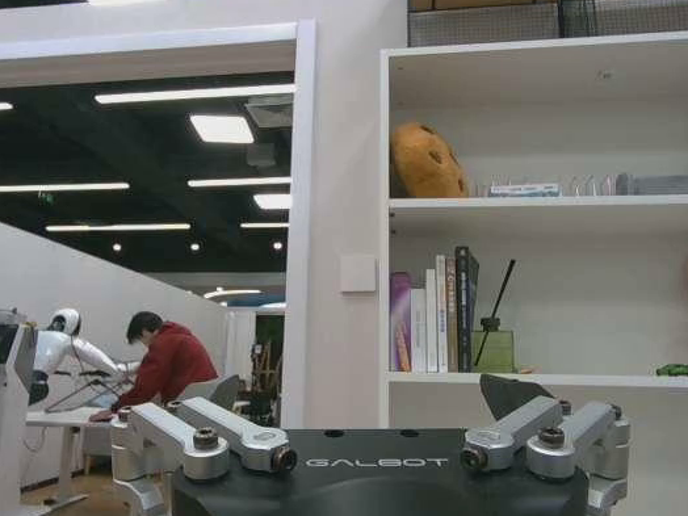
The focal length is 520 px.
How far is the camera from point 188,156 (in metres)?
6.794

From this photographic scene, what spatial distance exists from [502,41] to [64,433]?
4095mm

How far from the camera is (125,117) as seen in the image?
5.827 meters

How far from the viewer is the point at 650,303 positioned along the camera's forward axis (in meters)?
1.184

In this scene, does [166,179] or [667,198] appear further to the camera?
[166,179]

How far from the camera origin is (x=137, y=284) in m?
5.958

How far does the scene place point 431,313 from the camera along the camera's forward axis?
105.4 cm

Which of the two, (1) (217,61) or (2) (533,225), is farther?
(1) (217,61)

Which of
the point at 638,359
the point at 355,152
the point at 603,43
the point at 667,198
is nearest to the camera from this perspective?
the point at 667,198

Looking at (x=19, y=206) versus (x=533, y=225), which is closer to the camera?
(x=533, y=225)

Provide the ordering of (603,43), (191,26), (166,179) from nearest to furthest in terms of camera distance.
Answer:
(603,43) < (191,26) < (166,179)

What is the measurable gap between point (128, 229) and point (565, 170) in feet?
22.080

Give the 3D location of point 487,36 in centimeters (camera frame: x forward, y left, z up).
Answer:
(138.5, -38.3, 59.2)

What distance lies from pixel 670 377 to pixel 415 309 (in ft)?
1.561

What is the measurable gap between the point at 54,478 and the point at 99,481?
0.375 meters

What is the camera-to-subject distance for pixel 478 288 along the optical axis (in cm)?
123.9

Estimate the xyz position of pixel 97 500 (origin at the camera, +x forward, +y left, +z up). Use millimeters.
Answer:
(4038, 1973, -1949)

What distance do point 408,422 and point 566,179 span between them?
27.17 inches

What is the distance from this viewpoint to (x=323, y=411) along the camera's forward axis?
122.9cm

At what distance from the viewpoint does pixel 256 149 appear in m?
5.782

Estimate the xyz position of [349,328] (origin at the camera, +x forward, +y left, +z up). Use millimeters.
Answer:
(1263, -14, -174)

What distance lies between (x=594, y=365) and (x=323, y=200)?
0.753 metres

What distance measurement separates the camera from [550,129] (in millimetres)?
1295
